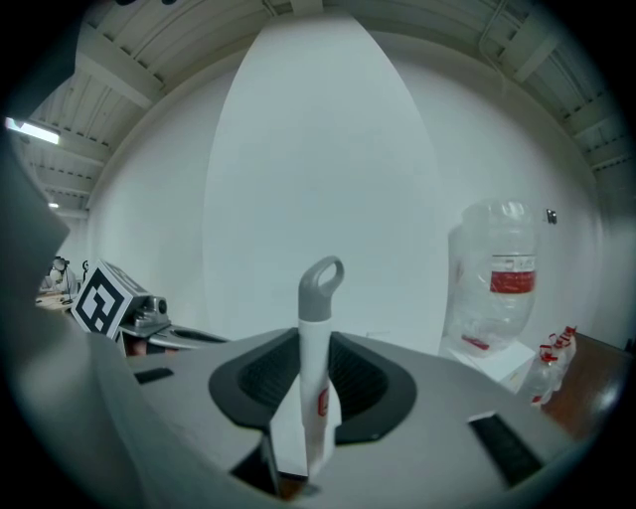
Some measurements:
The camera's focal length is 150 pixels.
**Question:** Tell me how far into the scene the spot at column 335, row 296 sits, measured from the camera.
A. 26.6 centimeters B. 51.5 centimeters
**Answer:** A

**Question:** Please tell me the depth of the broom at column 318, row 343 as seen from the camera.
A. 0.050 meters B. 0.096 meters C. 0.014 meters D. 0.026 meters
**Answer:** B

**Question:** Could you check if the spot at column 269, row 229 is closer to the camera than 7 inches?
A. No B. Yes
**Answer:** A

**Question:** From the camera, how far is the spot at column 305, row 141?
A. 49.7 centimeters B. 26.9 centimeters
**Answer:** B

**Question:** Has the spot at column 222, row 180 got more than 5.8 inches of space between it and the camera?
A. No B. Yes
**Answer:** B

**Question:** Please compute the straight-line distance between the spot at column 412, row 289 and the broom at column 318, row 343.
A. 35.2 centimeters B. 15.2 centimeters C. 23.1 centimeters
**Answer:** C

